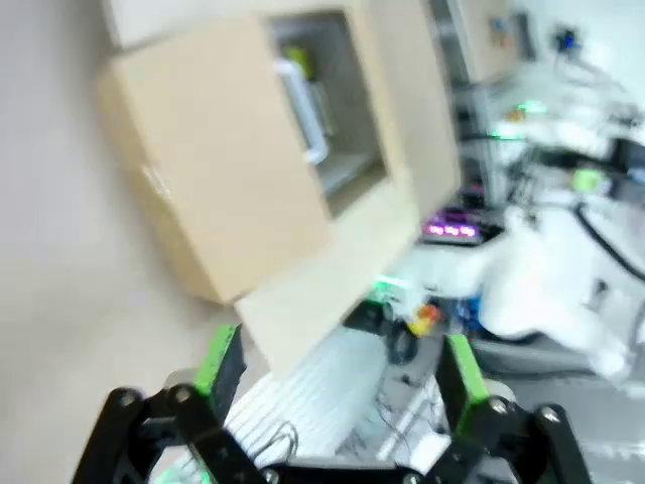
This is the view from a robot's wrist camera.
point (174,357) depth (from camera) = 36.8 centimeters.
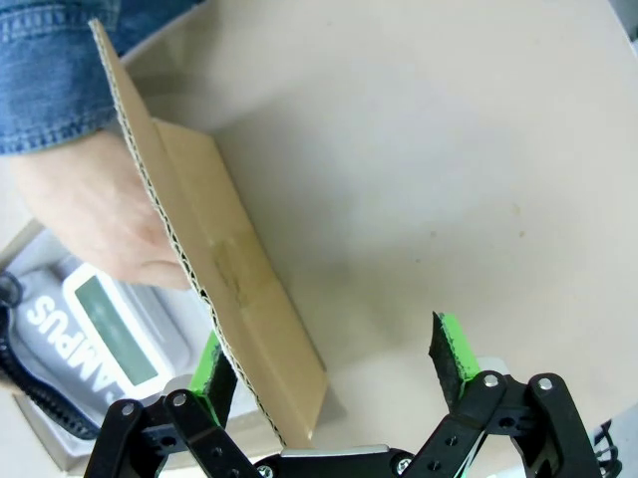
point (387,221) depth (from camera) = 22.9 centimeters.
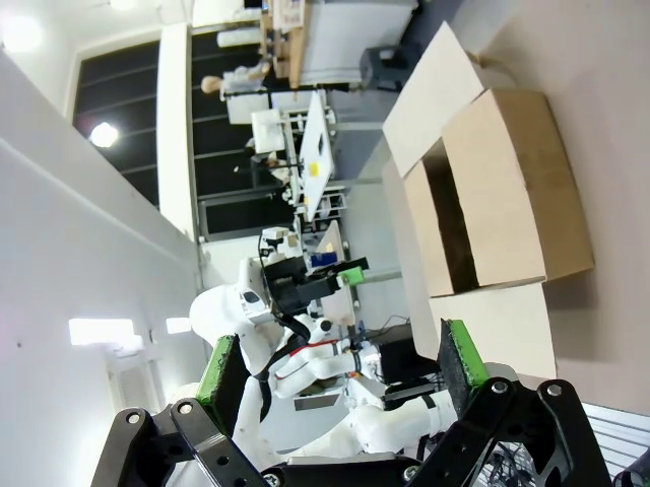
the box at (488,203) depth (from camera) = 43.9 centimeters.
